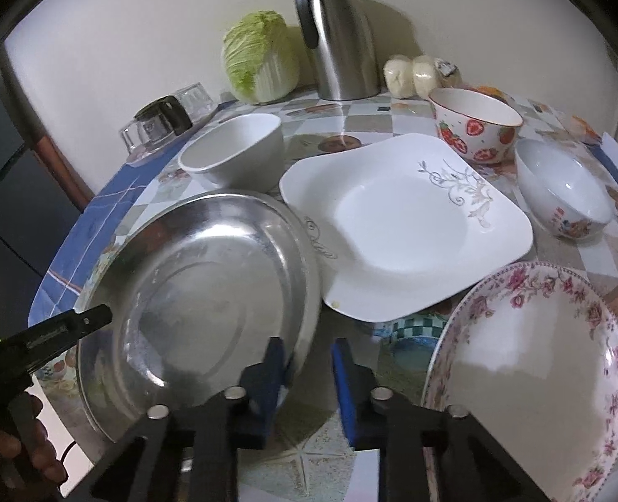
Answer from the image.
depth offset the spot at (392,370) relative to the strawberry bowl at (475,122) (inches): -2
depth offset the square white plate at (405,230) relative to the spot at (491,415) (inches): 4
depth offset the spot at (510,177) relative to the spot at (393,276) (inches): 2
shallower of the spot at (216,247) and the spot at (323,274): spot at (323,274)
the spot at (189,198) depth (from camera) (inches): 9
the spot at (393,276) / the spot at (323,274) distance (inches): 2
